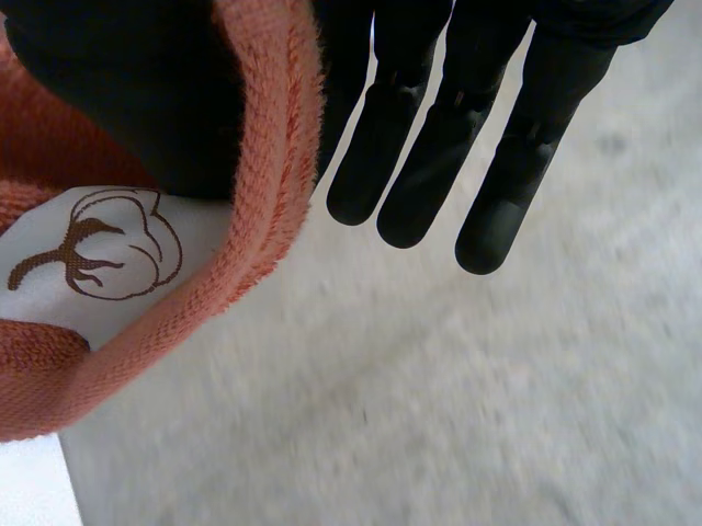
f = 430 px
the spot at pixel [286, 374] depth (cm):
65.5
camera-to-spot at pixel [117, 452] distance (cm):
66.4
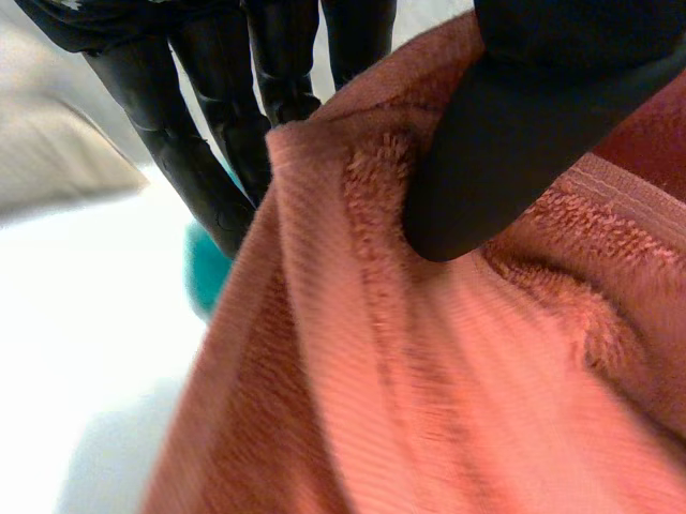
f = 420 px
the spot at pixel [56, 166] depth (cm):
38.0
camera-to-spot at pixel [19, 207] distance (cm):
37.3
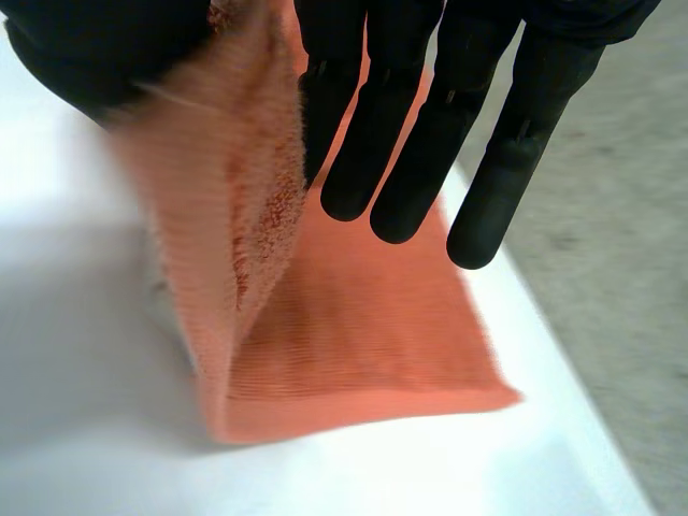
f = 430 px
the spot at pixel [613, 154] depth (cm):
51.2
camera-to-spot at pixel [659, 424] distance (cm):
49.5
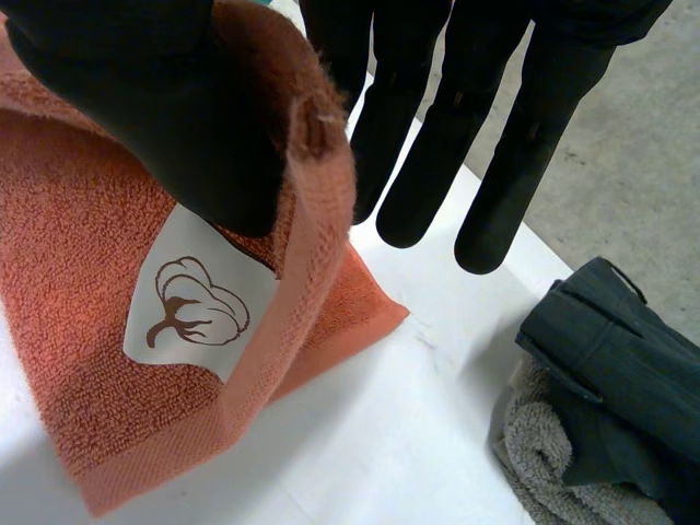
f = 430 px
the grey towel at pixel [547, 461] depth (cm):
25.6
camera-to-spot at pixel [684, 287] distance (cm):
54.6
